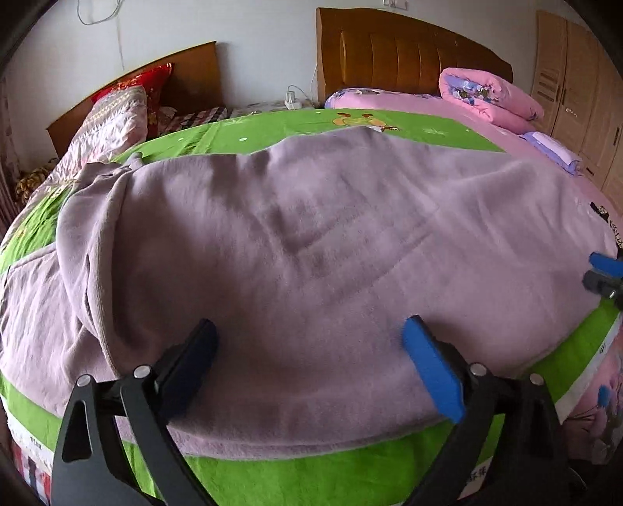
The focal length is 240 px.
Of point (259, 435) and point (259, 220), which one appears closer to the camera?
point (259, 435)

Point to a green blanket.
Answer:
(295, 478)

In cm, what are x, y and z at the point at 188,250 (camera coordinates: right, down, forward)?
(-7.5, -0.4, 13.4)

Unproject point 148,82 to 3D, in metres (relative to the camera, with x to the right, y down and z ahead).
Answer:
(-0.900, -0.971, 0.830)

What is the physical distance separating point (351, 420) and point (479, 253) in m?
0.137

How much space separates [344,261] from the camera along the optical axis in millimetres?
136

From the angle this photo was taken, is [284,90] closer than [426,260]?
No

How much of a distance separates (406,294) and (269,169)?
0.496 feet

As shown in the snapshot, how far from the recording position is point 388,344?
0.347ft

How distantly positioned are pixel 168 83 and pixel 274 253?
163.2 centimetres

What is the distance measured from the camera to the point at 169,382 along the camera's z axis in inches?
2.44

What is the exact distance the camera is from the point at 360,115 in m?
0.404

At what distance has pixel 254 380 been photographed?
96mm

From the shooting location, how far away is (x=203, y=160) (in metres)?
0.186

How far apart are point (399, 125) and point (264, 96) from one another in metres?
1.290

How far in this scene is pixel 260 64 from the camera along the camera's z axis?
3.635ft

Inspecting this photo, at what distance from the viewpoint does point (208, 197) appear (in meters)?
0.160
